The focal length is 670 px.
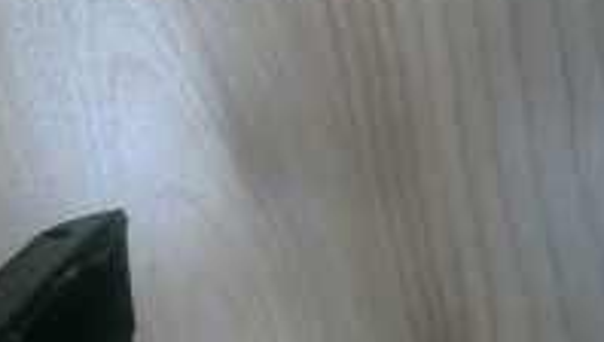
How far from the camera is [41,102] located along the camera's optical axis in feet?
0.486

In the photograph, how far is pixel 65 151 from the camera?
15.0cm

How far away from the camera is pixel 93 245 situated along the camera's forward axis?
0.088 metres

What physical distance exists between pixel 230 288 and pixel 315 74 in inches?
2.09

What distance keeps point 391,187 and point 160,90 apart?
0.182ft

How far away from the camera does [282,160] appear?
149mm

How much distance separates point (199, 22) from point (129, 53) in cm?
1.7

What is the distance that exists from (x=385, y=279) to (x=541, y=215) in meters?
0.038

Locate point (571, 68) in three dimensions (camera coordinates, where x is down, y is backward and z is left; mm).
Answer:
(-22, -144, -58)

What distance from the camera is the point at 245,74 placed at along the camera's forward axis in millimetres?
146

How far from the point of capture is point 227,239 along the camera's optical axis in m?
0.153

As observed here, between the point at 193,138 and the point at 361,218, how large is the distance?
0.137 ft

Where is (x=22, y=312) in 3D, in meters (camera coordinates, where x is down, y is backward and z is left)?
(0.015, -0.069, 0.029)

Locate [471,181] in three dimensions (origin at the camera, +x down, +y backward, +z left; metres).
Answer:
(0.003, -0.149, -0.038)

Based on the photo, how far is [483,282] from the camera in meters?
0.154

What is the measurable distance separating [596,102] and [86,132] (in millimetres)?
112

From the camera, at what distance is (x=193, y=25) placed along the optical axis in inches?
5.69

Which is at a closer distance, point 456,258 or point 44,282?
point 44,282

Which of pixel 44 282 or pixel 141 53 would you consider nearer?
pixel 44 282

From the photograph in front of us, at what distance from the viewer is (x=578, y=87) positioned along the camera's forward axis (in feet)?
0.474
